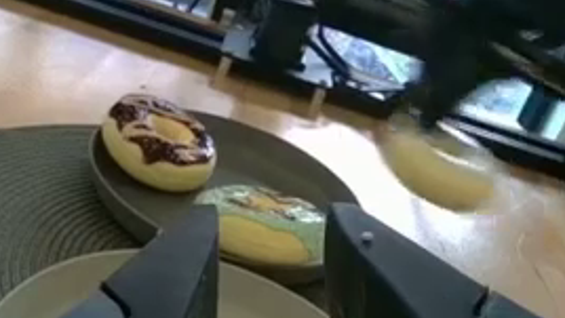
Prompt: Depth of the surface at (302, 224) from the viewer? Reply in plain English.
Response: The surface at (302, 224) has a depth from the camera of 17 inches.

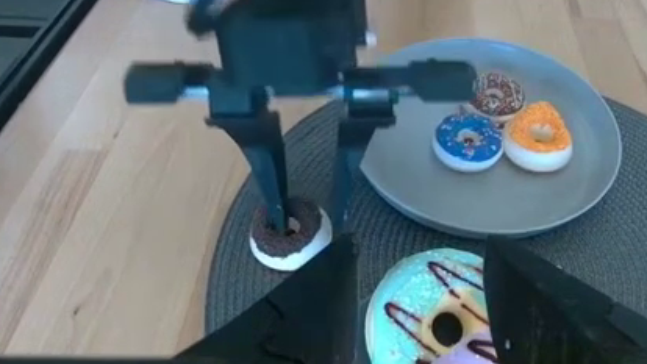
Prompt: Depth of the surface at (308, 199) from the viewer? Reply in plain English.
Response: The surface at (308, 199) has a depth from the camera of 13 inches.

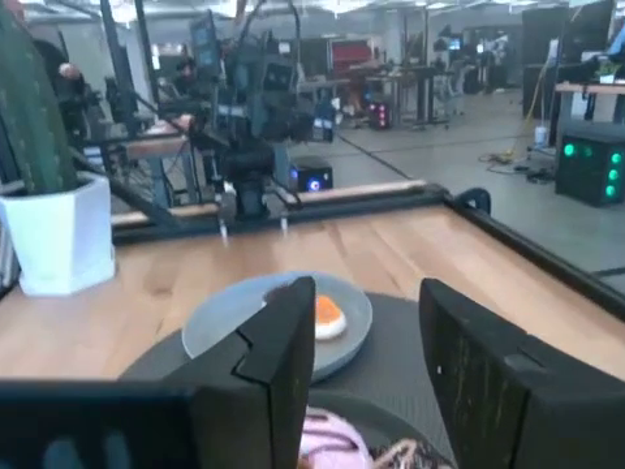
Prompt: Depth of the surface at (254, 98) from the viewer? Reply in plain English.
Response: The surface at (254, 98) has a depth from the camera of 22 inches.

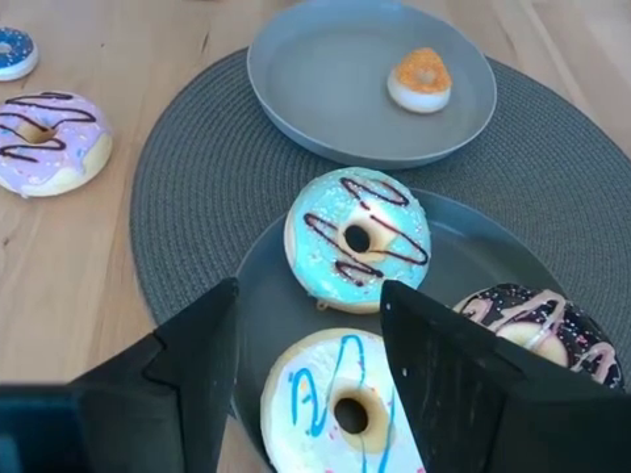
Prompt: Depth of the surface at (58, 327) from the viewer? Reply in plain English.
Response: The surface at (58, 327) has a depth from the camera of 9 inches.

